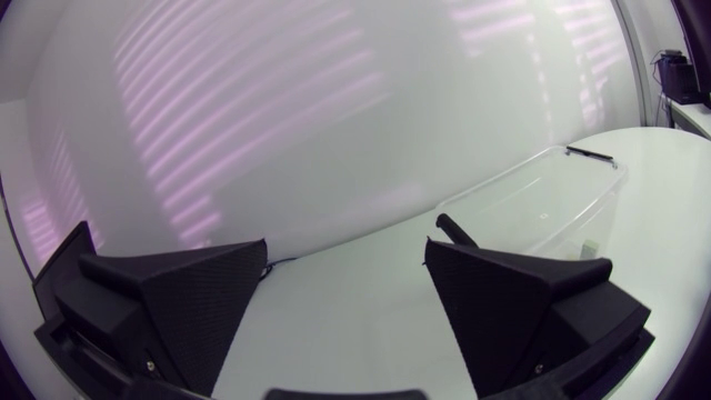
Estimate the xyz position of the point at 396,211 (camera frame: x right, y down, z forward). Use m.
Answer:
(0.154, 0.092, 0.749)

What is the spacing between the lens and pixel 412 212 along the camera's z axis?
2.451 ft

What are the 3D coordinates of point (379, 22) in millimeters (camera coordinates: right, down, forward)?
(96, -445, 603)

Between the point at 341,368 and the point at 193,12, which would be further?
the point at 193,12

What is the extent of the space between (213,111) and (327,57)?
0.383 meters

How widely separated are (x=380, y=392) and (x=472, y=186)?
2.116 feet

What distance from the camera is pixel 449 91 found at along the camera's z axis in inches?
25.49

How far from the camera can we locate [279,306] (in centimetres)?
57.1

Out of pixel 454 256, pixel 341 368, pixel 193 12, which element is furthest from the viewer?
pixel 193 12

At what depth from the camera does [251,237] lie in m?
0.795

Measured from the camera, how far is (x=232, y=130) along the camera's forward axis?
70.0 centimetres

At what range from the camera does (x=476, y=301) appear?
6.4cm

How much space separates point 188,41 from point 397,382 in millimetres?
1019

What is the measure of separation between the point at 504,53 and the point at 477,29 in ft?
0.388

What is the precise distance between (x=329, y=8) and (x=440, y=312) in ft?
2.563

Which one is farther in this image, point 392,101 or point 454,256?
point 392,101

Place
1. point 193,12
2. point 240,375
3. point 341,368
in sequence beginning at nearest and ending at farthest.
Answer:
point 341,368 < point 240,375 < point 193,12

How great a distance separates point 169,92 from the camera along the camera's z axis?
2.191ft

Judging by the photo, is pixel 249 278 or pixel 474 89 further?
pixel 474 89

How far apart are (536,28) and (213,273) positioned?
3.340ft

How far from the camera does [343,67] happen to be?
2.111 feet

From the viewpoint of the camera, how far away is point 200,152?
0.722m

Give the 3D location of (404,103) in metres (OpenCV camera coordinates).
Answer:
(0.166, -0.215, 0.664)
